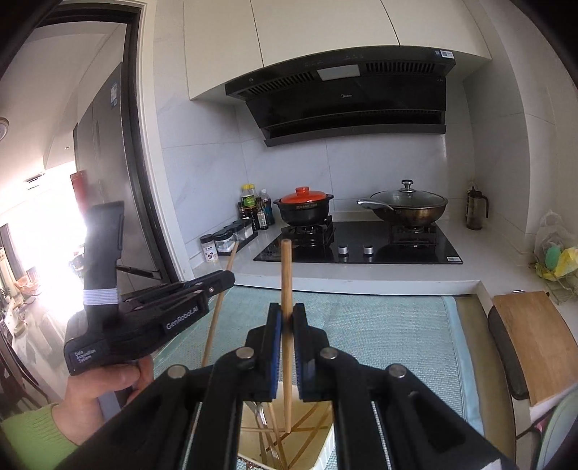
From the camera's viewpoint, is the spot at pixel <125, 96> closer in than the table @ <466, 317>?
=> No
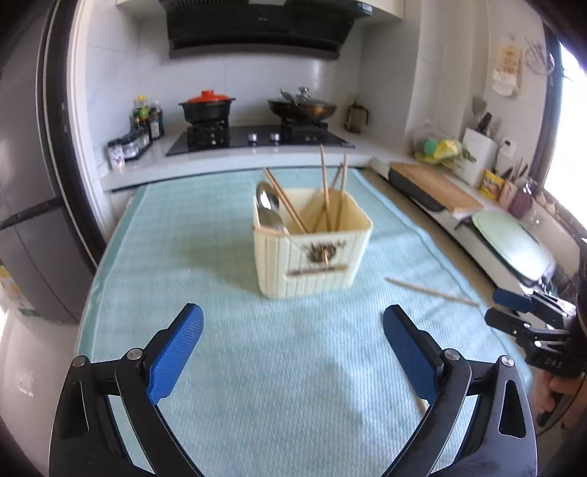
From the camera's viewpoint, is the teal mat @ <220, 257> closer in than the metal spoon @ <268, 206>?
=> No
